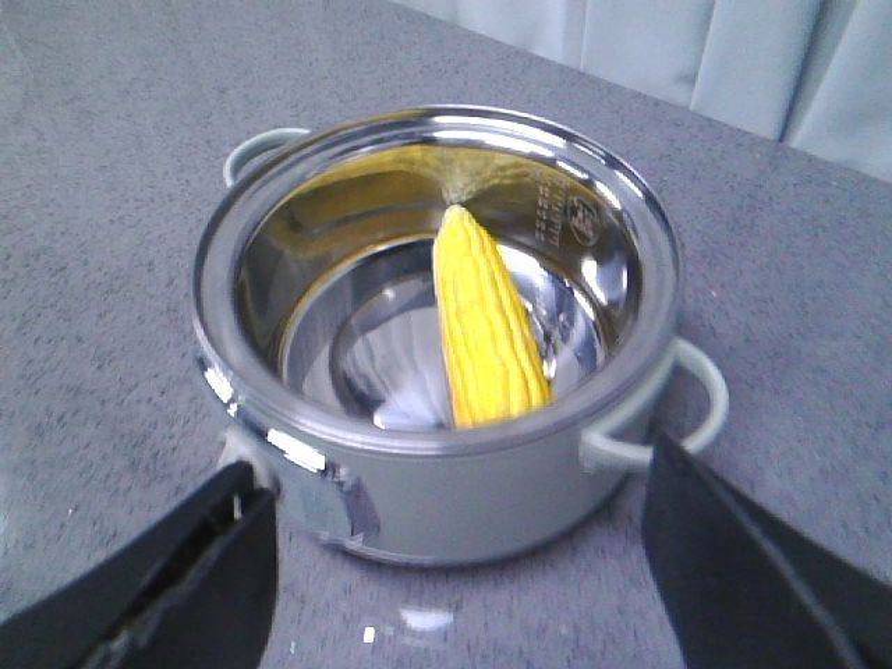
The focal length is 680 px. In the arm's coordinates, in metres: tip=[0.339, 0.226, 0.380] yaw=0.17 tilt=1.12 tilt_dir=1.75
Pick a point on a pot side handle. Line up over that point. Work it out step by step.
Pot side handle: pixel (602, 449)
Going straight down, the gripper lands: below the picture
Offset right in the picture ≈ 0.057 m
Offset up in the picture ≈ 0.097 m
Picture right, in the arm's axes = (cos(yaw), sin(yaw)) = (cos(0.17), sin(0.17)) = (0.986, 0.169)
Picture up, in the arm's axes = (-sin(yaw), cos(yaw)) = (-0.169, 0.986)
Move = offset right · picture right + offset up · picture up = 0.057 · (0.986, 0.169) + 0.097 · (-0.169, 0.986) = (0.040, 0.105) m
Goal = tip + move = (0.339, 0.226) + (0.040, 0.105) = (0.379, 0.331) m
Distance to move = √(0.040² + 0.105²) = 0.112 m
Lined up before the move (within 0.02 m)? 0.112 ≥ 0.02, so no
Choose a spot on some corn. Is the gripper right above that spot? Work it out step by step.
Corn: pixel (491, 354)
Going straight down, the gripper lands: below the picture
Offset right in the picture ≈ 0.016 m
Offset up in the picture ≈ 0.163 m
Picture right, in the arm's axes = (cos(yaw), sin(yaw)) = (cos(0.17), sin(0.17)) = (0.986, 0.169)
Picture up, in the arm's axes = (-sin(yaw), cos(yaw)) = (-0.169, 0.986)
Move = offset right · picture right + offset up · picture up = 0.016 · (0.986, 0.169) + 0.163 · (-0.169, 0.986) = (-0.012, 0.163) m
Goal = tip + move = (0.339, 0.226) + (-0.012, 0.163) = (0.327, 0.389) m
Distance to move = √((-0.012)² + 0.163²) = 0.163 m
Lined up (within 0.02 m)? 0.163 ≥ 0.02, so no
